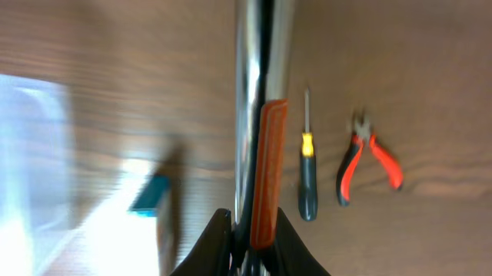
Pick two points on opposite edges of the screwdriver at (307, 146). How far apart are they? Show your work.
Physical size ≈ 14.6 cm
Edges: (307, 87), (307, 220)
Size in the image = 220 - 87 = 133 px
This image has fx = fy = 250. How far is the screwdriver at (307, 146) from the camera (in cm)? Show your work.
Depth = focal length · physical size / size in the image = 250 · 14.6 / 133 = 27.4 cm
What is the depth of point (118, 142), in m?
0.258
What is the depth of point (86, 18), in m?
0.233
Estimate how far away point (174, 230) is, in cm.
28.3
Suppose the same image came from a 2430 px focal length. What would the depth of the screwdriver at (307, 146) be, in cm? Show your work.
Depth = focal length · physical size / size in the image = 2430 · 14.6 / 133 = 266.8 cm
